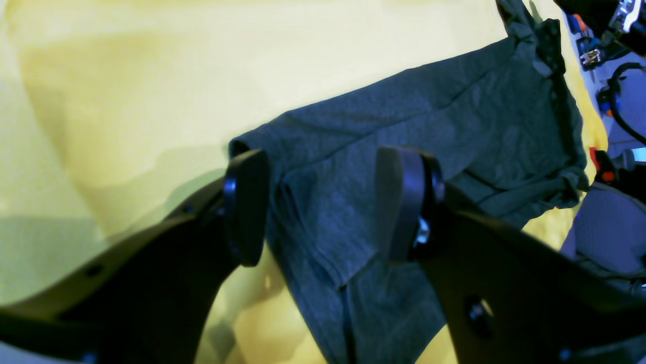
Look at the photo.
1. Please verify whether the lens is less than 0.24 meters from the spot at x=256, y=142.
yes
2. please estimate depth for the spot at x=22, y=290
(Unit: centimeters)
9.6 centimeters
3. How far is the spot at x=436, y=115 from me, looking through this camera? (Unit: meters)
0.236 meters
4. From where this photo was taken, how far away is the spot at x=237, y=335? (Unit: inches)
5.3 inches
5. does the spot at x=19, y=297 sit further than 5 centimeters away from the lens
yes
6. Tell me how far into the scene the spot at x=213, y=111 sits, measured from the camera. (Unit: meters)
0.138 meters
